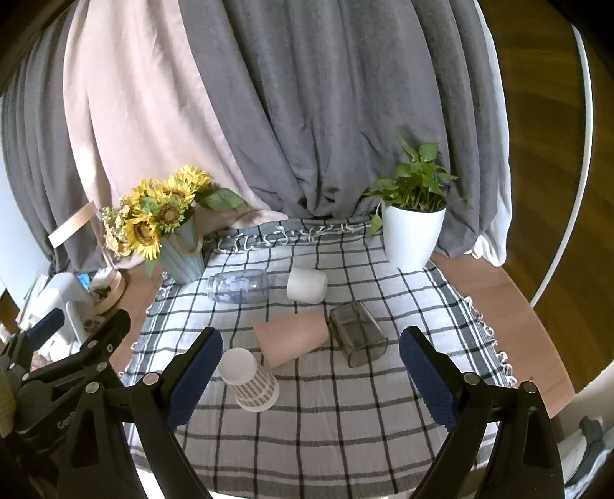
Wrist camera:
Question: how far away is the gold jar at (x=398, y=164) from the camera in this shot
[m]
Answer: no gold jar in this image

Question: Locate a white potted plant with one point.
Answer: (x=413, y=230)

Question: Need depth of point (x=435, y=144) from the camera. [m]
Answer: 0.399m

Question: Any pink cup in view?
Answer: yep

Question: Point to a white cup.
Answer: (x=307, y=284)

